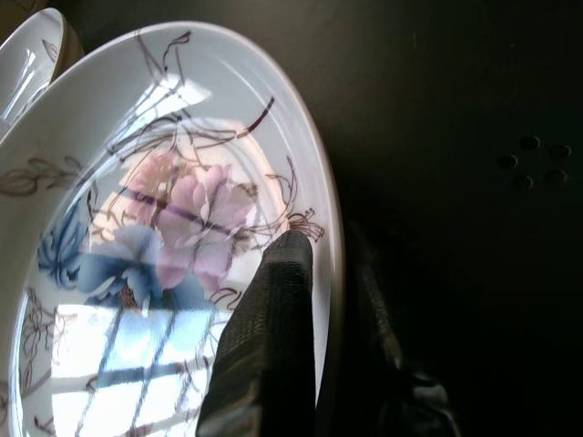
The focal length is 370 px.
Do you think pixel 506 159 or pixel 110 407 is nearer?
pixel 506 159

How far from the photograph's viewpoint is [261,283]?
0.241 ft

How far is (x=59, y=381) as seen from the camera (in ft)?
0.487

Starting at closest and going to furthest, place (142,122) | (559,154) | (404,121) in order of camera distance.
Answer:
(559,154)
(404,121)
(142,122)

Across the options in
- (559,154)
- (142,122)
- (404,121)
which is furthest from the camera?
(142,122)

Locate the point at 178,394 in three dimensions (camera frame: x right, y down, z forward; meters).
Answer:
(-0.037, 0.060, 0.122)

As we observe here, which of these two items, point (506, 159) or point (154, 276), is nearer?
point (506, 159)

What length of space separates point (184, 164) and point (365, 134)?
0.239ft

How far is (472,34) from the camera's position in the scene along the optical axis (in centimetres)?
12.4

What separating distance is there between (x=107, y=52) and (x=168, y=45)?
3.3 cm

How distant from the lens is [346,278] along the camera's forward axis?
0.083m

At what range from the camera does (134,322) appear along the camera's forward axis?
0.140 metres

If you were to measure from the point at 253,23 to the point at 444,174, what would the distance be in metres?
0.123

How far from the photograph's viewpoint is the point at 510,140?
0.343ft

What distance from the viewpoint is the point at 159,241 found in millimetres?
146

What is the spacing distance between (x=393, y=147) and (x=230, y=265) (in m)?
0.068

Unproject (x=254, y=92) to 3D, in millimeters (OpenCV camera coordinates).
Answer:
(-13, -43, 132)

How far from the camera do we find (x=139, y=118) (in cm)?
16.6

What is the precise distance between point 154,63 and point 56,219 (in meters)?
0.092

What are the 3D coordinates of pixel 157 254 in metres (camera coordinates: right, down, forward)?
(-0.052, 0.016, 0.144)

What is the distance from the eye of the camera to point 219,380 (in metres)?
0.061

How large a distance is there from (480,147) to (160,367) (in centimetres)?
12.8
